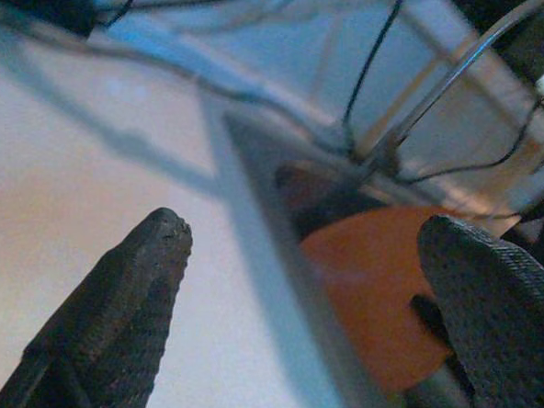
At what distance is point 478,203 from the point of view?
0.742 m

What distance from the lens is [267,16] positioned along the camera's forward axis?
41.9 cm

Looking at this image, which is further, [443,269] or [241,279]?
[241,279]

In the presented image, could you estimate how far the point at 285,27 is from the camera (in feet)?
1.425

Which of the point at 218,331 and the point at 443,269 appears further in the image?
the point at 218,331

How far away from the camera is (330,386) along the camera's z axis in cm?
20.3

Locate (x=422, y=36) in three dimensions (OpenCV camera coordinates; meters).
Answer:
(0.197, -0.220, 0.487)

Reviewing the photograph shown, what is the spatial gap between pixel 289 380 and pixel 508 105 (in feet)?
1.985

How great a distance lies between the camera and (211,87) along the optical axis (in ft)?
1.454

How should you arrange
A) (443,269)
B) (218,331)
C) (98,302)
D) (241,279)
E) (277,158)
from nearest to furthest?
(98,302)
(443,269)
(218,331)
(241,279)
(277,158)

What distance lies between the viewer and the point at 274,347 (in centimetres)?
20.0

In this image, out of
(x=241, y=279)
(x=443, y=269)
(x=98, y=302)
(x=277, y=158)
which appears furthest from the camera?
(x=277, y=158)

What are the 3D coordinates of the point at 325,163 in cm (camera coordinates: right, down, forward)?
(7.2, -5.4, 50.0)

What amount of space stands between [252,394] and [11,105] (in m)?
0.215

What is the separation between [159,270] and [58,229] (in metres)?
0.123

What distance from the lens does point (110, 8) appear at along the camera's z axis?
34.6cm

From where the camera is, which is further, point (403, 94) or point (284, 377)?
point (403, 94)

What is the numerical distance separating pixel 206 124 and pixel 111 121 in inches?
4.37

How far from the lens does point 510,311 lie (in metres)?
0.067

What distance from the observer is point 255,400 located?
0.169m

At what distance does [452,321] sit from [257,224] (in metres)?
0.207

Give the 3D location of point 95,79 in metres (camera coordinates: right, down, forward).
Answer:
(-0.144, -0.101, 0.302)

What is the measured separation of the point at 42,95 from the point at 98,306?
0.792ft
